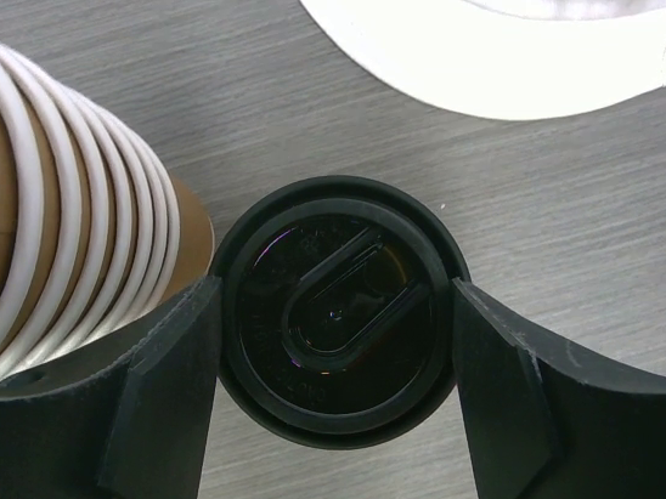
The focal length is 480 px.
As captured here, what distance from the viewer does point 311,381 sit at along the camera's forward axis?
0.149 meters

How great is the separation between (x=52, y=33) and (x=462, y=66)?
223 mm

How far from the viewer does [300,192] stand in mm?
151

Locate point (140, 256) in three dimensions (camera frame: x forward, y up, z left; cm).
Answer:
(13.2, -0.2, 5.2)

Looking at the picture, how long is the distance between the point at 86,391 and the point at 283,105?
20.8cm

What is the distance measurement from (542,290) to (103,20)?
10.94 inches

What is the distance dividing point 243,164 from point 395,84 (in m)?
0.091

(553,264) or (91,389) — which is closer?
(91,389)

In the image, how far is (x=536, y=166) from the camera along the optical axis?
24.6 centimetres

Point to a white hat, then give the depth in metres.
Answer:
(504,27), 0.220 metres

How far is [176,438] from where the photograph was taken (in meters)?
0.108

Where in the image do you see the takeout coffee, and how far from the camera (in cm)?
(337, 335), 14.9 cm

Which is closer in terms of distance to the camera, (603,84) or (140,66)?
(603,84)

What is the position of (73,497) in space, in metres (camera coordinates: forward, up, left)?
(0.071, -0.036, 0.038)

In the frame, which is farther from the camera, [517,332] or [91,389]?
[517,332]

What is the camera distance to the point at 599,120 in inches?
9.65

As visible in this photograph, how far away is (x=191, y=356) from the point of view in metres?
0.117

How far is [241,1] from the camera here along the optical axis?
0.258 metres

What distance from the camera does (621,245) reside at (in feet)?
0.793
